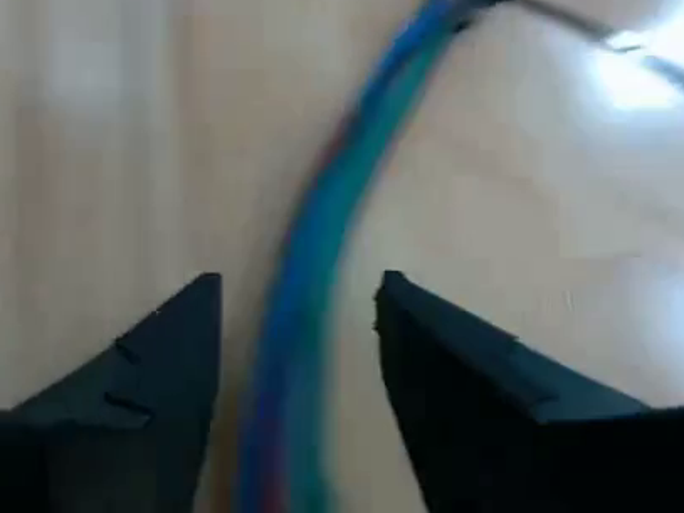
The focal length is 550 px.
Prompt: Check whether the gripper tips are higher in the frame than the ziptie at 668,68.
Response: No

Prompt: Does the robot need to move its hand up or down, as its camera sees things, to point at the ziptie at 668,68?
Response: Up

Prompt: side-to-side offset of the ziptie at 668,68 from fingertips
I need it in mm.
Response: Right by 109 mm

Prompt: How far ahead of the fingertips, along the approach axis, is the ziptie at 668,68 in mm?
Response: About 69 mm

